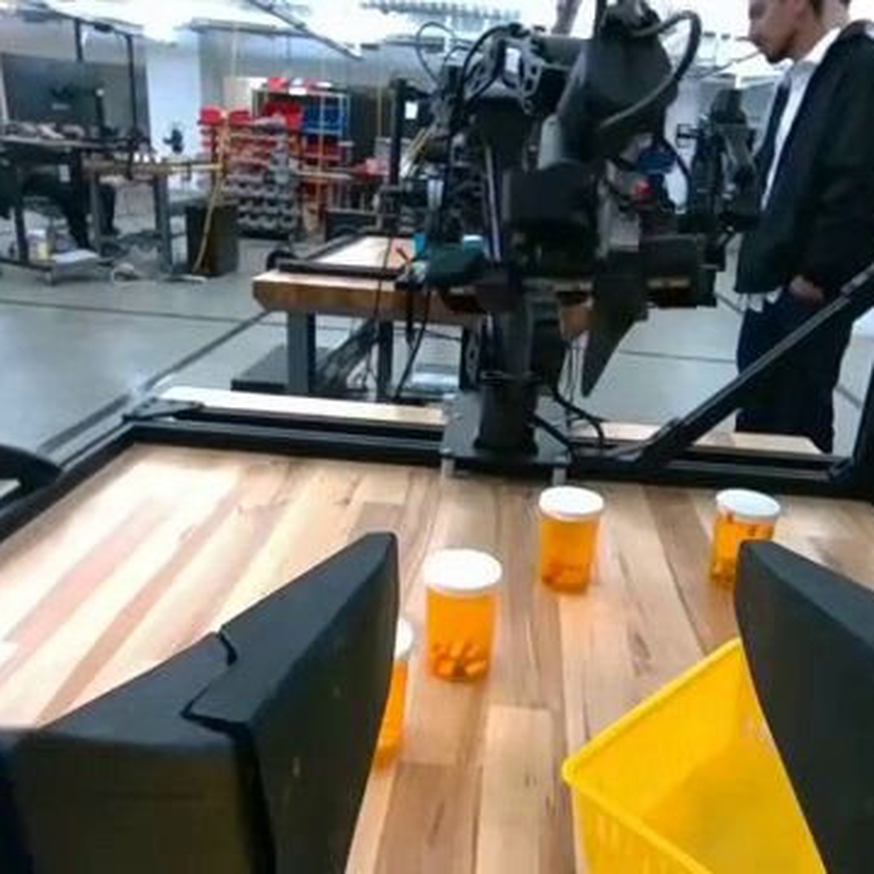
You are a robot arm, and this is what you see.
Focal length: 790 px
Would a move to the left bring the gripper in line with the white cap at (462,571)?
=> Yep
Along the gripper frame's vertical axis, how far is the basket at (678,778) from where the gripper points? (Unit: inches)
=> In gripper coordinates, the vertical correction needed to align with the basket at (678,778) is 9.2 in down.
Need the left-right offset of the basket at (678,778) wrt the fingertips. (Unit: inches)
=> From here, 2.9 in right.
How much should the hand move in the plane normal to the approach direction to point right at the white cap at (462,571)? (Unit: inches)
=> The gripper should go 1.5 in left and 6.6 in down.
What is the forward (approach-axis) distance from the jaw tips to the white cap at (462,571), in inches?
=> 11.9 in ahead.
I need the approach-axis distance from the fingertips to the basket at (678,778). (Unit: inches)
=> About 8.4 in.
